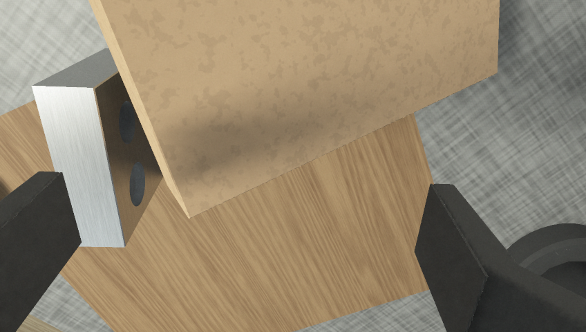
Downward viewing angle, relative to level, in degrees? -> 62
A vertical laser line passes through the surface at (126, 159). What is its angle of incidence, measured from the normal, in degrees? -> 90
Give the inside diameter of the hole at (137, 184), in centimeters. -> 2.4
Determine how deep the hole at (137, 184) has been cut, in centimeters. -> 0.5
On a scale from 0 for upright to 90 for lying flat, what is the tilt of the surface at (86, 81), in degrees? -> 0
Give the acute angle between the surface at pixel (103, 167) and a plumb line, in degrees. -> 90
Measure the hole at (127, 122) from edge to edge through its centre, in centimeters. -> 2.1
